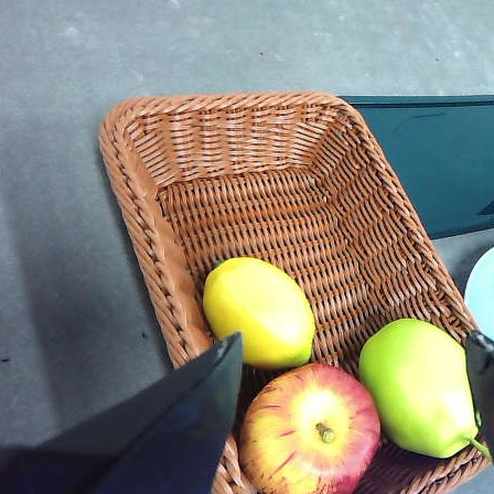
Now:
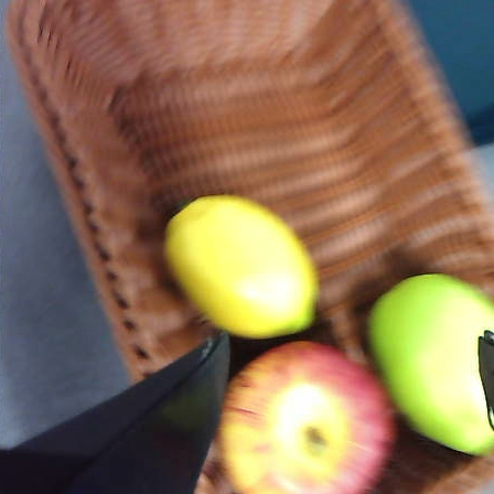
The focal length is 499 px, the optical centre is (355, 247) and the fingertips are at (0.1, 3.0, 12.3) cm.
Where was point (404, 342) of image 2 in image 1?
[390, 364]
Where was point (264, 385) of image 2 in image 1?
[287, 387]
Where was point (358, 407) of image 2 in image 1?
[360, 405]
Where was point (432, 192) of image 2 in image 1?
[406, 260]
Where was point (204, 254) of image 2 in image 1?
[235, 296]
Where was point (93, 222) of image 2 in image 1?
[158, 268]
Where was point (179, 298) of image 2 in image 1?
[210, 336]
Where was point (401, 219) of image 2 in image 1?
[380, 284]
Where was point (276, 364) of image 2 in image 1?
[295, 374]
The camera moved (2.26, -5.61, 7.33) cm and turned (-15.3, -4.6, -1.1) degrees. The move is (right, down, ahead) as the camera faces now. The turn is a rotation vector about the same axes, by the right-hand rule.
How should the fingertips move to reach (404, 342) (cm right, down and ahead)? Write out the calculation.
Same point in image 1: (390, 364)
Lens distortion: small
With the camera's turn undone = (390, 364) rotated by (15.3, 4.6, 1.1) degrees = (428, 230)
Disparity in y = 230 - 342 = -112 px
Pixels from centre = 230 - 247 = -17 px
Depth = (focal length · move down - pixels from centre · move ahead) / disparity = (499 · (-5.61) - (-17) · 7.33) / (-112) = (-2799.39 - (-124.61)) / (-112) = -2674.78 / (-112) = 23.9 cm
Right of the camera = (x - centre x) · depth / focal length = (404 - 355) · 23.9 / 499 = 2.3 cm
Down from the camera = (y - centre y) · depth / focal length = (342 - 247) · 23.9 / 499 = 4.6 cm
From the fingertips = (right, down, depth) - fingertips = (2.3, 4.6, 23.9) - (0.1, 3.0, 12.3) = (2.2, 1.6, 11.6) cm
Would the fingertips close on that exact spot? no
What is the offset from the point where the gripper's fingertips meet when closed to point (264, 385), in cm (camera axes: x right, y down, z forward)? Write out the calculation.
Same point in image 1: (287, 387)
Lens distortion: small
With the camera's turn undone = (287, 387) rotated by (15.3, 4.6, 1.1) degrees = (328, 249)
Disparity in y = 249 - 385 = -136 px
Pixels from centre = 249 - 247 = 2 px
Depth = (focal length · move down - pixels from centre · move ahead) / disparity = (499 · (-5.61) - 2 · 7.33) / (-136) = (-2799.39 - 14.66) / (-136) = -2814.05 / (-136) = 20.7 cm
Right of the camera = (x - centre x) · depth / focal length = (264 - 355) · 20.7 / 499 = -3.8 cm
Down from the camera = (y - centre y) · depth / focal length = (385 - 247) · 20.7 / 499 = 5.7 cm
From the fingertips = (right, down, depth) - fingertips = (-3.8, 5.7, 20.7) - (0.1, 3.0, 12.3) = (-3.9, 2.7, 8.4) cm
Would the fingertips close on that exact spot? no
